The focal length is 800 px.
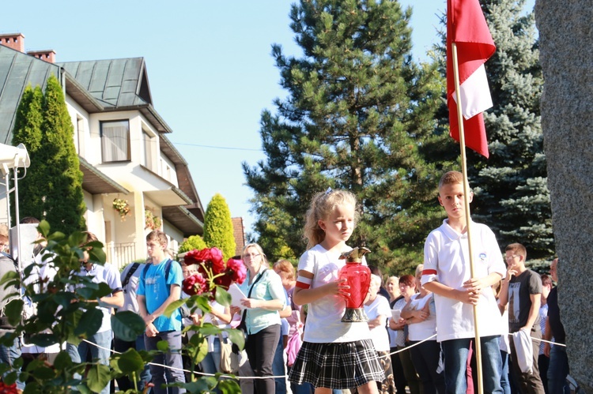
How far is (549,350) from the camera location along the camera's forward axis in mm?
8797

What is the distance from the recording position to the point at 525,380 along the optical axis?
28.1 feet

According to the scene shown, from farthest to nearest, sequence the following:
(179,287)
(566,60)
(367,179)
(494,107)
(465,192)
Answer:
1. (367,179)
2. (494,107)
3. (179,287)
4. (465,192)
5. (566,60)

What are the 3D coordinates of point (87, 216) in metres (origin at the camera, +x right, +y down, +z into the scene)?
(-7.58, 0.72, 28.83)

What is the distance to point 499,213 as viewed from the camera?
69.9 ft

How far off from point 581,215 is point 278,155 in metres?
25.1

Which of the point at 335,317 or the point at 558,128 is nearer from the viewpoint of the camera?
the point at 558,128

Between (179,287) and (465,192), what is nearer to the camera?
(465,192)

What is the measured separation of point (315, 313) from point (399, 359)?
5327mm

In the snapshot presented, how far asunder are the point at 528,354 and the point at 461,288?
11.5ft

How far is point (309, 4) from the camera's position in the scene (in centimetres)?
2919

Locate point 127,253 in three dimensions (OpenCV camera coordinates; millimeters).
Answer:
(-6669, 2218, 31422)

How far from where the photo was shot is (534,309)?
8586 millimetres

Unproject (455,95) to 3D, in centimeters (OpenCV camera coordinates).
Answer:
(119, -77, 598)

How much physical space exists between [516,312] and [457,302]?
3800 mm

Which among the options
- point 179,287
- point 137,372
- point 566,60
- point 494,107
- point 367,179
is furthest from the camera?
point 367,179

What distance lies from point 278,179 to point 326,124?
2602mm

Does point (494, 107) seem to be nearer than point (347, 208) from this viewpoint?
No

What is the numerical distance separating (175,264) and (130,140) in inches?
917

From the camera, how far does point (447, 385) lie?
5410 millimetres

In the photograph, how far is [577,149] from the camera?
10.8 ft

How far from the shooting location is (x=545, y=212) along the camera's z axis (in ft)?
67.9

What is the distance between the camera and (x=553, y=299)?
8.25 meters
